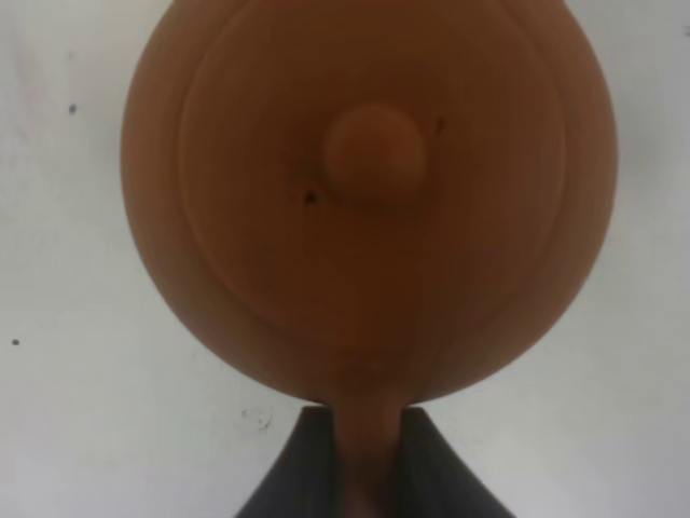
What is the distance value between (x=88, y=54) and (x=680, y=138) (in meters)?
0.176

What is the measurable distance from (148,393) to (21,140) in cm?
9.5

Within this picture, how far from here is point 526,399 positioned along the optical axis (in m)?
0.217

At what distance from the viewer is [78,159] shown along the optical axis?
0.702ft

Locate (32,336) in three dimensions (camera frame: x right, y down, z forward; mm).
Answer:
(-111, 29, 237)

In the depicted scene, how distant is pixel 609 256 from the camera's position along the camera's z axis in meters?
0.200

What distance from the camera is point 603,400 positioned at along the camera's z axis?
0.698ft

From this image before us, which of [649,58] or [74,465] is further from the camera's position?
[74,465]

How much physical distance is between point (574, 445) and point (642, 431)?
0.022 metres

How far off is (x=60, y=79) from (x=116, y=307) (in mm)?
77

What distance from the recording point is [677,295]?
200 millimetres

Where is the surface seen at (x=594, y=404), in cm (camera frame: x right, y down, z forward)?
(8.1, 4.8, 21.3)

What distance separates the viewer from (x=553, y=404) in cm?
21.6

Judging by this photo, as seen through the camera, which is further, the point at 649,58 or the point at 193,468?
the point at 193,468

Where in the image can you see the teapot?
[367,206]

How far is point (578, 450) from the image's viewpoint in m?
0.219

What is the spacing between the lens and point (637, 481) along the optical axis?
0.718ft

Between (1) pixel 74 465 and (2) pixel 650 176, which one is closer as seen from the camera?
(2) pixel 650 176
